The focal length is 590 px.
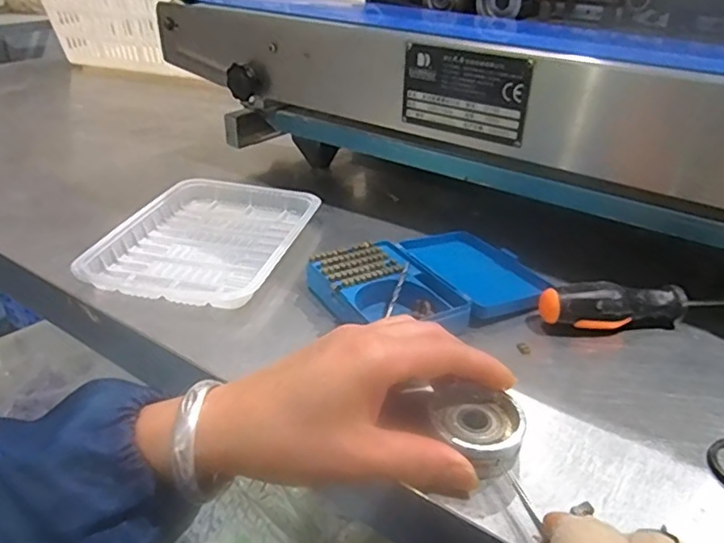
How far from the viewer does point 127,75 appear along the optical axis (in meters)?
1.033

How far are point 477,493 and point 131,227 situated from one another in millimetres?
338

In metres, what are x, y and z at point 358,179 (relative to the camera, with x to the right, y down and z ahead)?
(-0.005, -0.128, 0.817)

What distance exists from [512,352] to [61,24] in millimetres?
1054

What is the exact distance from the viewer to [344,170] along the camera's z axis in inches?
32.05

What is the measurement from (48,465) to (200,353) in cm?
11.6

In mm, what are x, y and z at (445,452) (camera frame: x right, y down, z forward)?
(38, 82, 266)

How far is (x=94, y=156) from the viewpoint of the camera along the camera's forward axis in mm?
688

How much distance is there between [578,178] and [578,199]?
0.017 metres

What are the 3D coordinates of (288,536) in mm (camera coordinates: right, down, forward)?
(-98, 351, 775)

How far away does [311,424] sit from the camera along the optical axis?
0.824ft

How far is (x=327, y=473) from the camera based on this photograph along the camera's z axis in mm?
253

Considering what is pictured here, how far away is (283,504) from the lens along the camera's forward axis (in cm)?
83.2

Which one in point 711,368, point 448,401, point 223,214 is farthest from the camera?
point 223,214

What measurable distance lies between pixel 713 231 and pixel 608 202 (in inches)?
3.01

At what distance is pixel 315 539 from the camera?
0.802m

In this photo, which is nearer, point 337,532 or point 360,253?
point 360,253

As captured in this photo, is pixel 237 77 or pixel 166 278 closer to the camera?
pixel 166 278

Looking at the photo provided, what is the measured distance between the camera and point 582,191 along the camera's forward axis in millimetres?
475

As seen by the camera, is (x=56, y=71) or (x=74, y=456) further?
(x=56, y=71)

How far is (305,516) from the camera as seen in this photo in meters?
0.825

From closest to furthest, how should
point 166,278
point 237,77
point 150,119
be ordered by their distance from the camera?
point 166,278 < point 237,77 < point 150,119

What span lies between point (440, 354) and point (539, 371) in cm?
10.0
